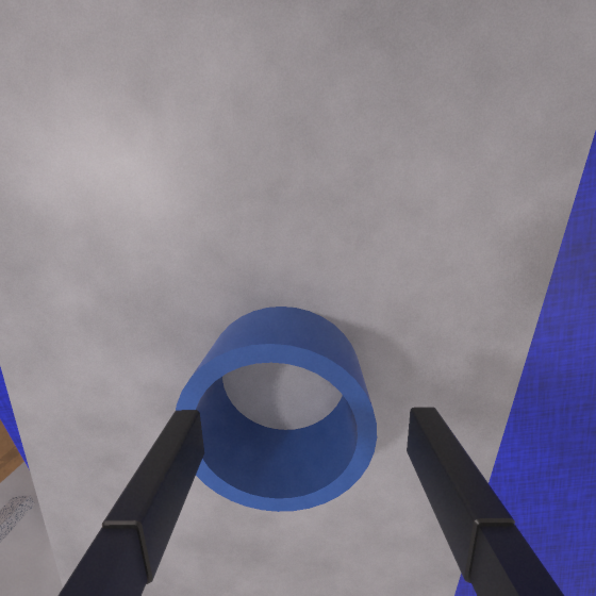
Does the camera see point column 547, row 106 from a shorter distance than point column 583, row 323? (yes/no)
yes
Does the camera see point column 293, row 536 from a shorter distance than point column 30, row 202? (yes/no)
no
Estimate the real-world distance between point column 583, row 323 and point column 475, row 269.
It's about 2.8 inches.
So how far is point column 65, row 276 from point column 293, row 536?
Approximately 9.3 inches.
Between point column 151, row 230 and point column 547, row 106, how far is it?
Just about 7.9 inches.
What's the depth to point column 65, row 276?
6.7 inches or so.
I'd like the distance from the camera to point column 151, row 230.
I'd estimate 6.3 inches.
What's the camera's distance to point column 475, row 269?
Its depth is about 6.3 inches.
